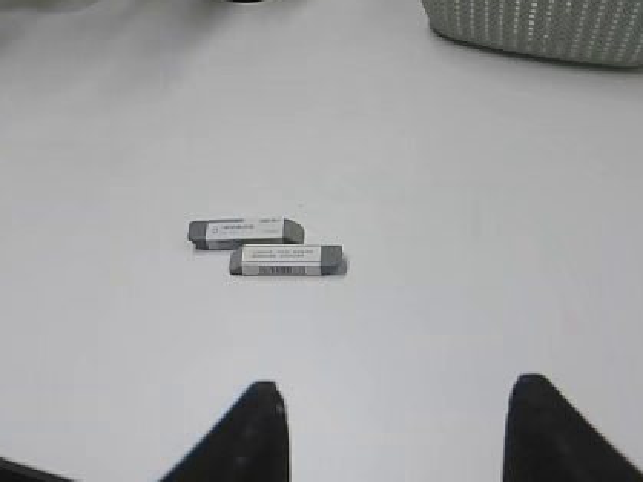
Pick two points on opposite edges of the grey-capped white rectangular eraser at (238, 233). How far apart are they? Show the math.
Physical size ≈ 6.3 cm
Opposite edges: (189, 236), (302, 230)
Size in the image = √((302 - 189)² + (236 - 230)²) = 113 px
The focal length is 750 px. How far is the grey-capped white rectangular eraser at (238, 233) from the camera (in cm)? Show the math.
Depth = focal length × physical size / size in the image = 750 × 6.3 / 113 = 41.8 cm
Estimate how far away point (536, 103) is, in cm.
50.3
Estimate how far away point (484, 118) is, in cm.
49.5
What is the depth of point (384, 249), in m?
0.430
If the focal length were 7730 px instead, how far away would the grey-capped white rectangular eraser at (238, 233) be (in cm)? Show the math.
Depth = focal length × physical size / size in the image = 7730 × 6.3 / 113 = 431.0 cm
